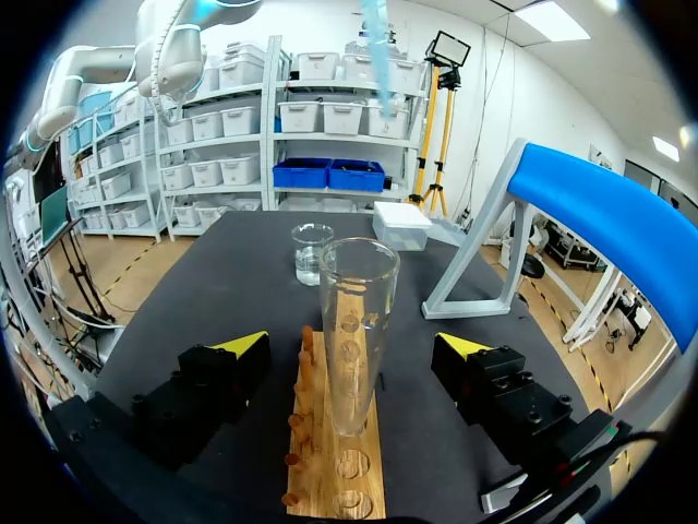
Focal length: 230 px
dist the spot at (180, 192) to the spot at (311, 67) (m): 1.55
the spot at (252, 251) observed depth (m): 0.44
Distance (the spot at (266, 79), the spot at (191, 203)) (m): 1.40
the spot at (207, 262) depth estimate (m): 0.39
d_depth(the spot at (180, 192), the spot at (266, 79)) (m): 0.38
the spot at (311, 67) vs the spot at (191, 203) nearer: spot at (311, 67)
